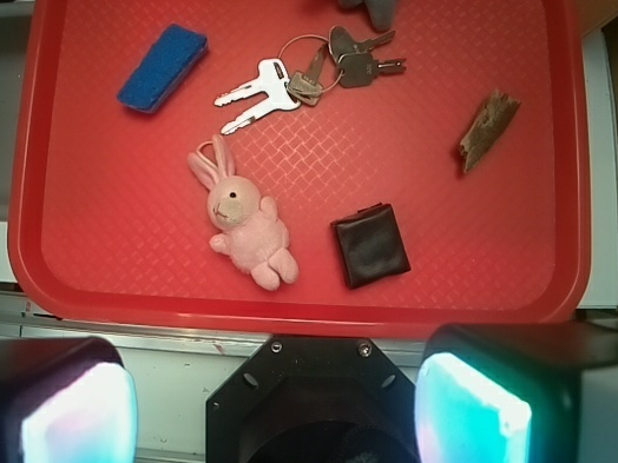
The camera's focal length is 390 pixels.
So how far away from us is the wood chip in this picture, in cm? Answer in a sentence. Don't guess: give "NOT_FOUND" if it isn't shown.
I'd say 29.5 centimetres.
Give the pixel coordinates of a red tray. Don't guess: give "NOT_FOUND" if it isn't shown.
column 81, row 273
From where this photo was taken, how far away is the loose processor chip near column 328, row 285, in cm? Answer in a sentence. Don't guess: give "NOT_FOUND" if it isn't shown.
NOT_FOUND
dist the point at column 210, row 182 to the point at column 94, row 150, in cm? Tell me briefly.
Roughly 9.7 centimetres in a straight line.
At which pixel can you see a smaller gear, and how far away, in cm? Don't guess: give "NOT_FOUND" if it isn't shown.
NOT_FOUND
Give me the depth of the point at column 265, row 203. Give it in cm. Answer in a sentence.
It's 27.1 centimetres away.
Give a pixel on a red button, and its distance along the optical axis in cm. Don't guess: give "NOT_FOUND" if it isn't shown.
NOT_FOUND
